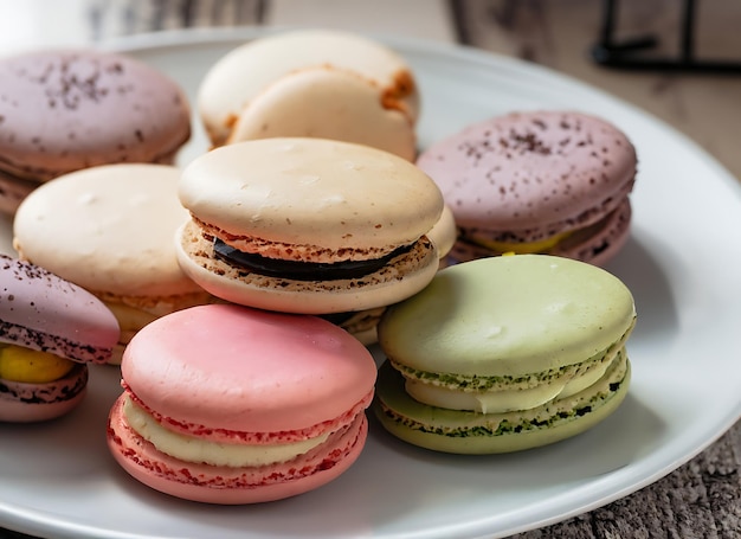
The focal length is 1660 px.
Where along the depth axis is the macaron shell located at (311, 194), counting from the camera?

29.1 cm.

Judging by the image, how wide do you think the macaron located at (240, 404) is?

4.3 cm.

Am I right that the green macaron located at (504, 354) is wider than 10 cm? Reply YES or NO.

NO.

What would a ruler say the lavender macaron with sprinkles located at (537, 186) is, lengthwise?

4.5 cm.

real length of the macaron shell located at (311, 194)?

4.6 cm.

